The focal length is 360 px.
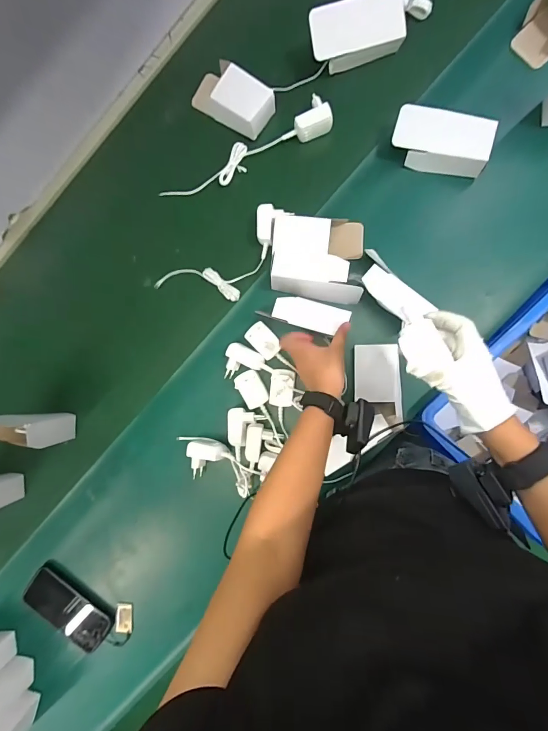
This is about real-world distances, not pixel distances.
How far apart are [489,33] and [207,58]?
1.611 ft

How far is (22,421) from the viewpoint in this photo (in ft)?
1.955

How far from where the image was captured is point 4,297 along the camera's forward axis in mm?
729

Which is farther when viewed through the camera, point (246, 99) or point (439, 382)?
point (246, 99)

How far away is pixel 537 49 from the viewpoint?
561 mm

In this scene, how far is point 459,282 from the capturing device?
65.5cm

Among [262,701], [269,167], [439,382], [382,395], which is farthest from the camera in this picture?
[269,167]

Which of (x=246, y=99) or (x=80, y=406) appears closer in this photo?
(x=246, y=99)

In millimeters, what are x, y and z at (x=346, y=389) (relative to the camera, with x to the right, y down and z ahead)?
(121, 40, 597)

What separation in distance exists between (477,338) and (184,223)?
0.506 meters

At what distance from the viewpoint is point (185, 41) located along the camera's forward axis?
2.155 feet

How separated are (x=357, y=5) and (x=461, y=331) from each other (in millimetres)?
540

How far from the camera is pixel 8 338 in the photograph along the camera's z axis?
780 mm

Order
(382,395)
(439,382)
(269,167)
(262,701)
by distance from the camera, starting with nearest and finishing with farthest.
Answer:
(262,701)
(439,382)
(382,395)
(269,167)

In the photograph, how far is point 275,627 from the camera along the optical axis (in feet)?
0.784

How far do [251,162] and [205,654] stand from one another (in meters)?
0.678

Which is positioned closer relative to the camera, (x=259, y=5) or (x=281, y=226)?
(x=281, y=226)

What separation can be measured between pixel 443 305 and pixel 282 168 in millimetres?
383

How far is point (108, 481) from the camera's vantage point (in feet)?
2.144

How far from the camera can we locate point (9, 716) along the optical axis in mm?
607

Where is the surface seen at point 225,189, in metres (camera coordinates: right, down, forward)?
(-0.085, -0.312, 0.635)

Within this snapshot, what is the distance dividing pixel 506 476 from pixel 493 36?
0.674 metres

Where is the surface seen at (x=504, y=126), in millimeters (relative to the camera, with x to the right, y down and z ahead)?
(375, -389, 584)
